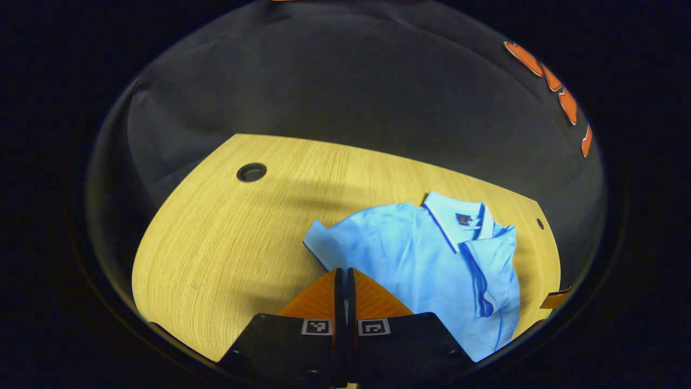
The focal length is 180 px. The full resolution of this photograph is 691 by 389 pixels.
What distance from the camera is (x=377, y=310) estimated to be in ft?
0.249

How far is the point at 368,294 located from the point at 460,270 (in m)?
0.177

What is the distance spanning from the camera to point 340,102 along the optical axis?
10.18 inches

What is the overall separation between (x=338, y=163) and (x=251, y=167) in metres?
0.160

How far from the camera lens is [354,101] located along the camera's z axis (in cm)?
25.3

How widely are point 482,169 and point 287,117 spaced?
0.489 m

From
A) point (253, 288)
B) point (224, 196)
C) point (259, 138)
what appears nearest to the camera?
point (253, 288)

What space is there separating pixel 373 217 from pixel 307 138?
0.235 meters

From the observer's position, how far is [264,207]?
221 millimetres

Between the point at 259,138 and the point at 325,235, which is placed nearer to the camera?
the point at 325,235

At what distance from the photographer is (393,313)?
0.237 feet

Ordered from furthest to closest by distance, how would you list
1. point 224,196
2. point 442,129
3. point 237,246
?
point 442,129, point 224,196, point 237,246

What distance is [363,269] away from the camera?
0.180 meters

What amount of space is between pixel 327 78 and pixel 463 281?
0.406 meters

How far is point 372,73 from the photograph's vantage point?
20.2 centimetres

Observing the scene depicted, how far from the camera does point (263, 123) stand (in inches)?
11.91

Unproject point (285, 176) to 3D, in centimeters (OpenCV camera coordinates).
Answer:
(-9.9, -4.0, 26.7)

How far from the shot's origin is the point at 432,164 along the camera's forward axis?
361 mm

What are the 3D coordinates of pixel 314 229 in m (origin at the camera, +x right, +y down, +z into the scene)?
(-0.037, 0.041, 0.200)

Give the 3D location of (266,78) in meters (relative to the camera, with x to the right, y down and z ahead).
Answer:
(-0.141, -0.241, 0.210)

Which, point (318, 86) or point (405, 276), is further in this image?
point (318, 86)

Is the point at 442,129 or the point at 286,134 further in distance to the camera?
the point at 286,134

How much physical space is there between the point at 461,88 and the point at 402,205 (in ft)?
0.862
